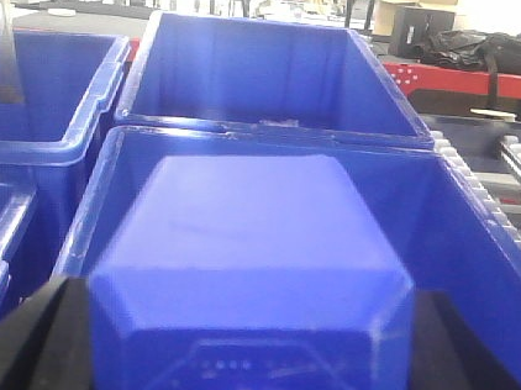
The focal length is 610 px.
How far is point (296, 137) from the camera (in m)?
0.635
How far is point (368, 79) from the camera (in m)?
0.887
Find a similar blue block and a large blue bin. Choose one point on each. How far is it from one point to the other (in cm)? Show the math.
Similar blue block: at (253, 293), depth ≈ 7.7 cm
Large blue bin: at (457, 252), depth ≈ 56.6 cm
Difference across the image ≈ 20.9 cm
Depth difference = 56.6 − 7.7 = 48.9 cm
Distance = √(difference across the image² + depth difference²) = √(20.9² + 48.9²) = 53.2 cm
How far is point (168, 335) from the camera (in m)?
0.072
